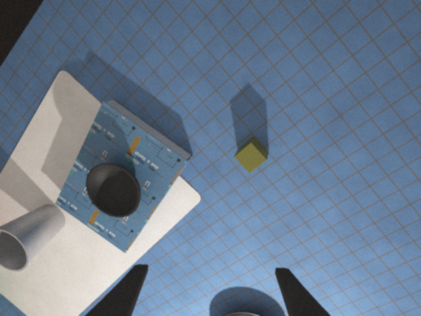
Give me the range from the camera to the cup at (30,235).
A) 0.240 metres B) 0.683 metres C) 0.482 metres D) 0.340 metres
C
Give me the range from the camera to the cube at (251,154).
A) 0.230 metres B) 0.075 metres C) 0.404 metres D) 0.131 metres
C
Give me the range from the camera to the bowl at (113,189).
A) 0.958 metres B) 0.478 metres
B
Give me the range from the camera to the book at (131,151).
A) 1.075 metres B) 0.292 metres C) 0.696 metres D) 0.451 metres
D
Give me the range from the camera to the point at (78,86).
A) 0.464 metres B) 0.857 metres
A
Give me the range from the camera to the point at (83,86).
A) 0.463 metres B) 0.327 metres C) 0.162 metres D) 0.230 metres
A
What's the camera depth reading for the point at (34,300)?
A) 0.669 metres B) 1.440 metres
A
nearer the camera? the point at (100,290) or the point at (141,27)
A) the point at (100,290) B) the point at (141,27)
B
